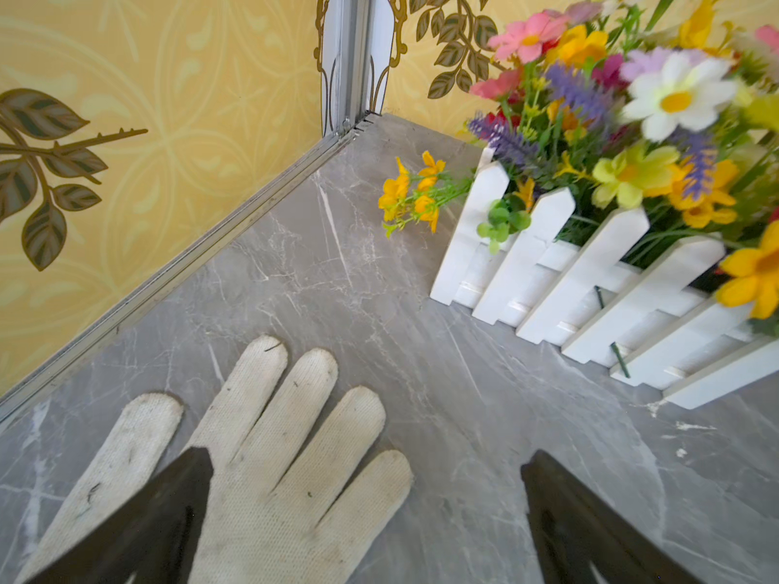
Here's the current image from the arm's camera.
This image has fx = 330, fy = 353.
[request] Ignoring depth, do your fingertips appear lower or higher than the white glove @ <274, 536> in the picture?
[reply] In the picture, the fingertips appear higher than the white glove @ <274, 536>.
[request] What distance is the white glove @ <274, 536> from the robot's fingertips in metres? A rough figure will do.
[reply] Estimated at 0.10m.
